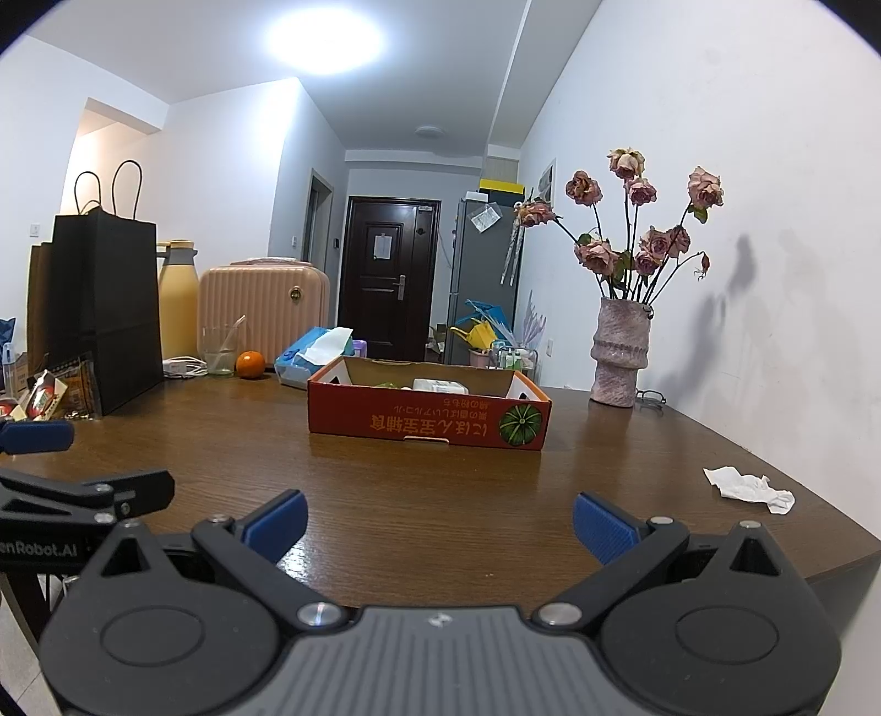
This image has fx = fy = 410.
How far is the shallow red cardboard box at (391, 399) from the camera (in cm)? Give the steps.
Physical span ≈ 32.8 cm
Edges: (306, 392), (550, 413)
Apparent span = √((550 − 306)² + (413 − 392)²) = 245 px
Distance from the camera = focal length × physical span / apparent span = 410 × 32.8 / 245 = 54.9 cm
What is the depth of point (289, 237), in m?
3.22
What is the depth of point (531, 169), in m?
2.96
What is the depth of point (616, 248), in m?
1.35
